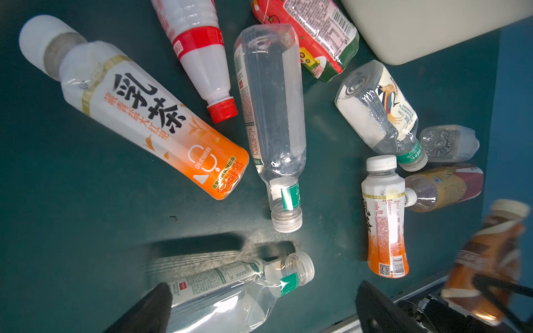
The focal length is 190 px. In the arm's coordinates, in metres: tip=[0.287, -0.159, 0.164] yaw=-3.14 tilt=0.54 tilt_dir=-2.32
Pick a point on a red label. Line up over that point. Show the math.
Red label: at (198, 37)
Where the gripper would land: (215, 211)
Offset right in the image ≈ -0.020 m
Offset up in the image ≈ 0.163 m
Image right, in the arm's axes = (cos(yaw), sin(yaw)) = (cos(-3.14), sin(-3.14)) = (-1.000, -0.002)
Image up, in the arm's axes = (-sin(yaw), cos(yaw)) = (0.002, -1.000)
Move = offset right * image right + offset up * image up = -0.020 * (-1.000, -0.002) + 0.163 * (0.002, -1.000) = (0.020, -0.163) m
New position = tip + move = (0.287, -0.159) + (0.020, -0.163) = (0.307, -0.322) m
Distance to move = sqrt(0.020^2 + (-0.163)^2) = 0.164 m
Lined up already (within 0.02 m)? 0.164 >= 0.02, so no
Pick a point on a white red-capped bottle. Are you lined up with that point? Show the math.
White red-capped bottle: at (187, 17)
Where the gripper would land: (215, 211)
Offset right in the image ≈ -0.029 m
Offset up in the image ≈ 0.173 m
Image right, in the arm's axes = (cos(yaw), sin(yaw)) = (cos(-3.14), sin(-3.14)) = (-1.000, -0.002)
Image up, in the arm's axes = (-sin(yaw), cos(yaw)) = (0.002, -1.000)
Move = offset right * image right + offset up * image up = -0.029 * (-1.000, -0.002) + 0.173 * (0.002, -1.000) = (0.029, -0.173) m
New position = tip + move = (0.287, -0.159) + (0.029, -0.173) = (0.316, -0.332) m
Distance to move = sqrt(0.029^2 + (-0.173)^2) = 0.175 m
Lined up (within 0.02 m)? 0.175 >= 0.02, so no
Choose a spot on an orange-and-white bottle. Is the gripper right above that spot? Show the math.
Orange-and-white bottle: at (108, 87)
Where the gripper would land: (215, 211)
Offset right in the image ≈ -0.087 m
Offset up in the image ≈ 0.112 m
Image right, in the arm's axes = (cos(yaw), sin(yaw)) = (cos(-3.14), sin(-3.14)) = (-1.000, -0.002)
Image up, in the arm's axes = (-sin(yaw), cos(yaw)) = (0.002, -1.000)
Move = offset right * image right + offset up * image up = -0.087 * (-1.000, -0.002) + 0.112 * (0.002, -1.000) = (0.087, -0.112) m
New position = tip + move = (0.287, -0.159) + (0.087, -0.112) = (0.374, -0.271) m
Distance to move = sqrt(0.087^2 + (-0.112)^2) = 0.142 m
Lined up (within 0.02 m)? 0.142 >= 0.02, so no
